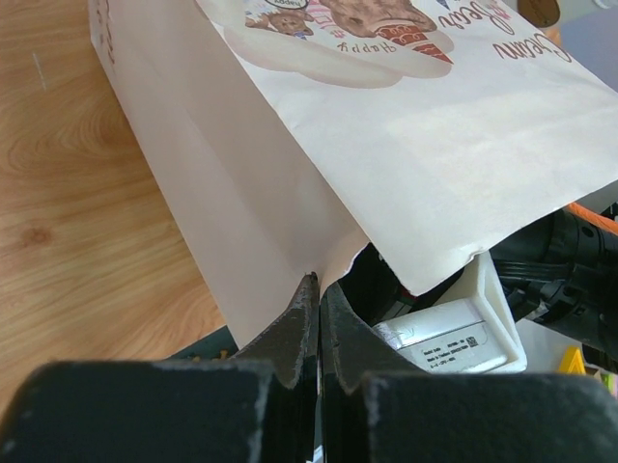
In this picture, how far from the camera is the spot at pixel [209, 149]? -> around 6.6 inches
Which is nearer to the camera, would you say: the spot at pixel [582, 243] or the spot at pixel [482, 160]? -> the spot at pixel [482, 160]
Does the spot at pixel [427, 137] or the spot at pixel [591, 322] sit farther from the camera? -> the spot at pixel [591, 322]
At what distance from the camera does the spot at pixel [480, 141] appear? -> around 5.2 inches
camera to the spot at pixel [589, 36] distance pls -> around 26.0 inches
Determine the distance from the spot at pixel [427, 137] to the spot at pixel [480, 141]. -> around 0.8 inches
